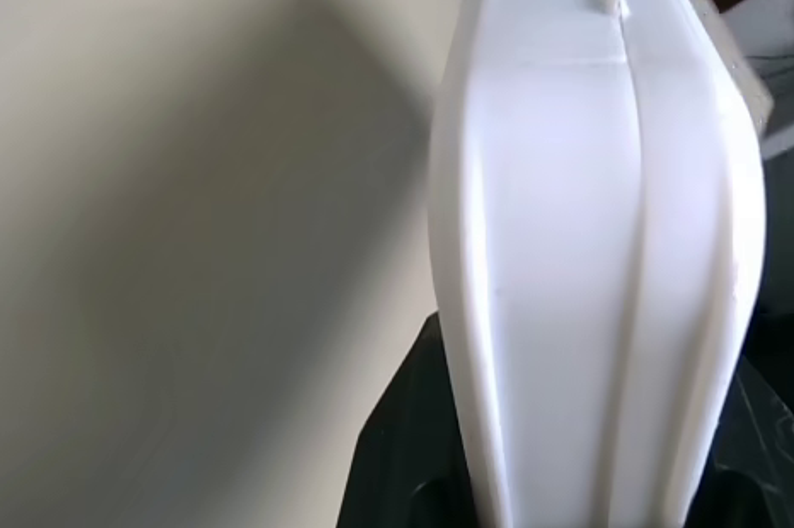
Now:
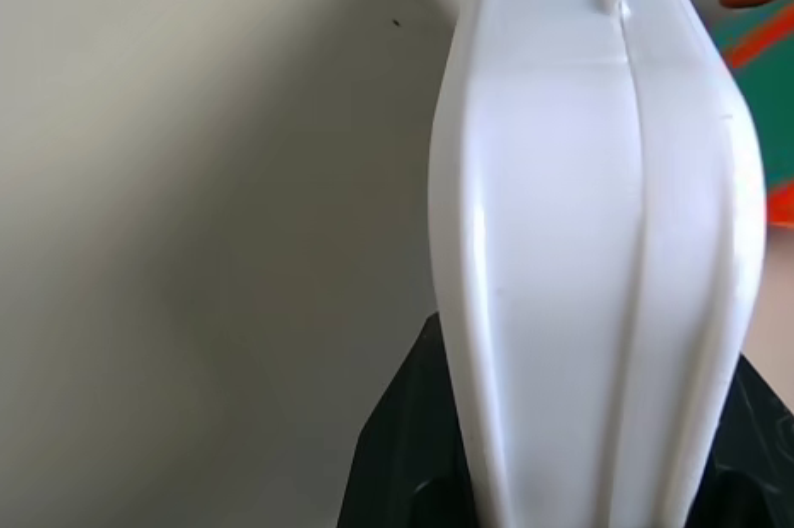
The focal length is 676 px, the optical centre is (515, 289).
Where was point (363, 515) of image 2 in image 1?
on the gripper
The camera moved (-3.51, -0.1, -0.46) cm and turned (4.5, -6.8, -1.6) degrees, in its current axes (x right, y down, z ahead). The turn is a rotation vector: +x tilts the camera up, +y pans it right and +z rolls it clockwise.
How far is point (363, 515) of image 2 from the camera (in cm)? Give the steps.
Match in image 1: it moves with the camera, so can't triangulate
Depth by eye ≈ 7.3 cm
